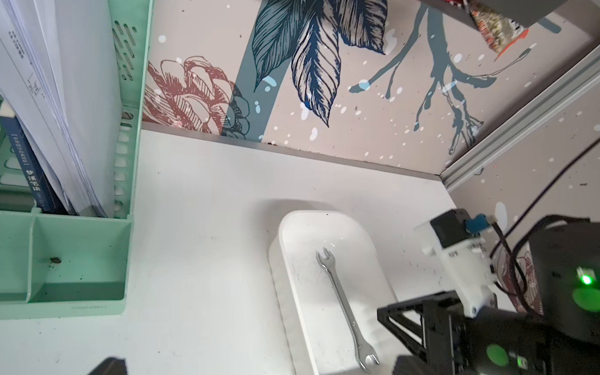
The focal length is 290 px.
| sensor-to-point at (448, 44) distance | 61 cm |
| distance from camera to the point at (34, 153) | 21 cm |
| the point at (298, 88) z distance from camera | 57 cm |
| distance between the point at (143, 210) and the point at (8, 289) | 17 cm |
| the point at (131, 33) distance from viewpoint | 39 cm |
